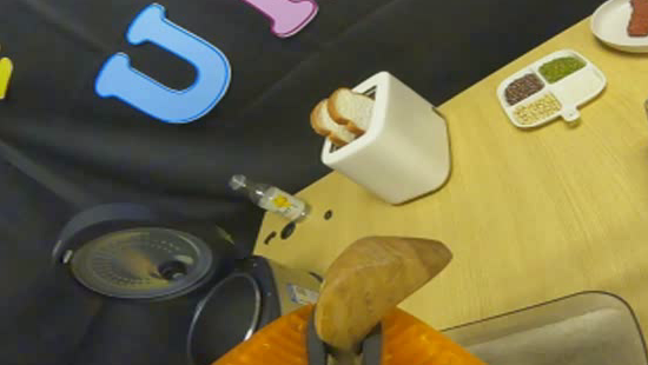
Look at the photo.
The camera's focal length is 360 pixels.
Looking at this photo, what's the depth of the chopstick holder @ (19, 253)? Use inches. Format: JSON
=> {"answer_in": null}
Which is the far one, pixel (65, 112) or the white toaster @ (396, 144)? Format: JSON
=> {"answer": "pixel (65, 112)"}
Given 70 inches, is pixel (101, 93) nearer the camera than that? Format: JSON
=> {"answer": true}
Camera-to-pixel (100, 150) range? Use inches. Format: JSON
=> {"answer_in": 32.8}
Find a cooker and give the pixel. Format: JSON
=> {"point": [143, 263]}
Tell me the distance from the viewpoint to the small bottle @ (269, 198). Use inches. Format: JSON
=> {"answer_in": 30.3}
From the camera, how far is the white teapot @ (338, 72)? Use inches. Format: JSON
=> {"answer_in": null}
